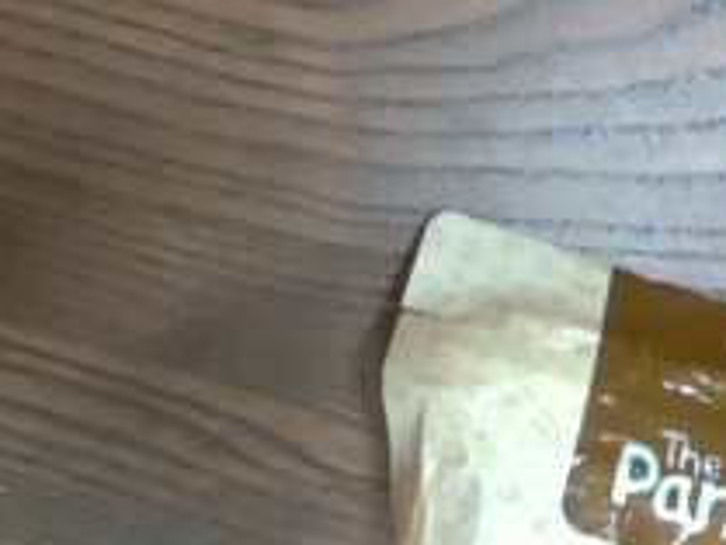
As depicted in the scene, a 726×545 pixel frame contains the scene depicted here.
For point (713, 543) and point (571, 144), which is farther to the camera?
point (571, 144)

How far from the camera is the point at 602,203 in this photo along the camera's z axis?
0.921 feet

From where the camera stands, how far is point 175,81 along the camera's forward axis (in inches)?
10.83

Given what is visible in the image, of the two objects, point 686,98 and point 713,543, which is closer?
point 713,543

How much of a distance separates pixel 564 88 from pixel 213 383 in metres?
0.111

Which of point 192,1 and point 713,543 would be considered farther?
point 192,1

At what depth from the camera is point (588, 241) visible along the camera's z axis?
0.281 m

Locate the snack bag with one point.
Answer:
(720, 459)

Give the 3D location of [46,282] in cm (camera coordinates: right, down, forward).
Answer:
(-8.0, 0.3, 27.9)

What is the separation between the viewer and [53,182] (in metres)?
0.276

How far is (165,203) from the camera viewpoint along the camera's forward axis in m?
0.278

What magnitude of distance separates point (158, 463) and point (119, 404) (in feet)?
0.058

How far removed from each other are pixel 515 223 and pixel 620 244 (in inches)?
0.97

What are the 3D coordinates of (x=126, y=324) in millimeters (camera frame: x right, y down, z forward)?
(-60, 13, 280)

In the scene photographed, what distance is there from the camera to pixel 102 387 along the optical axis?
281 millimetres

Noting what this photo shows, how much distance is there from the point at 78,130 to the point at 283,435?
0.092 metres

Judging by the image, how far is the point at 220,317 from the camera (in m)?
0.281

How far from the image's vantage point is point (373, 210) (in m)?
0.279
